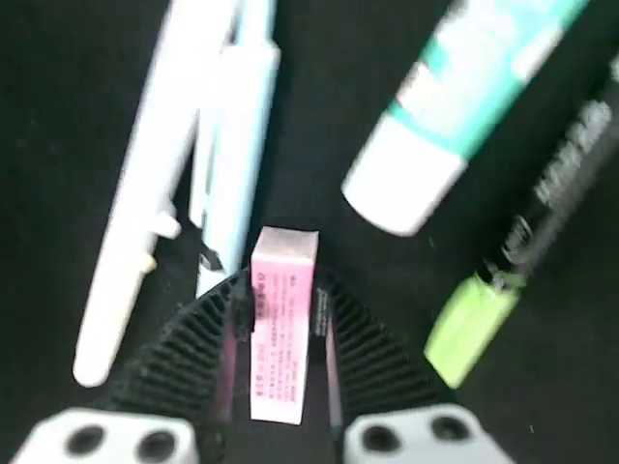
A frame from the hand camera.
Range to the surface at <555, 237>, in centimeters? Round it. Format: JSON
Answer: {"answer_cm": 13}
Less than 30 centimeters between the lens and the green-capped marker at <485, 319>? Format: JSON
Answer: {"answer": true}
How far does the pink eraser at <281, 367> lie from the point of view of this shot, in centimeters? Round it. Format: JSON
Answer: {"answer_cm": 14}
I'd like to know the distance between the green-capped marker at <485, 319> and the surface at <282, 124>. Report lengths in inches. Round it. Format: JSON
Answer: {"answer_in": 3}
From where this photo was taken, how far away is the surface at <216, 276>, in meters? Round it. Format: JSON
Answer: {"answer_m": 0.13}
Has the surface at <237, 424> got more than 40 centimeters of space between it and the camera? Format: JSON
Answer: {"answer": false}
